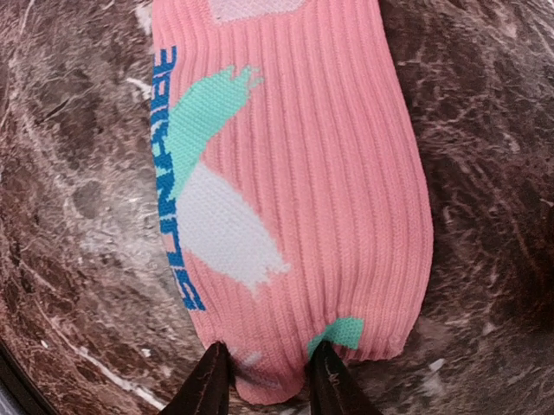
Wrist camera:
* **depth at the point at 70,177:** 0.108 meters.
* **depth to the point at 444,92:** 0.086 meters.
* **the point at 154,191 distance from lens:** 0.102 meters.
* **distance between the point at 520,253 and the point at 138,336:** 0.154 meters.
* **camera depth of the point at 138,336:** 0.105 meters.
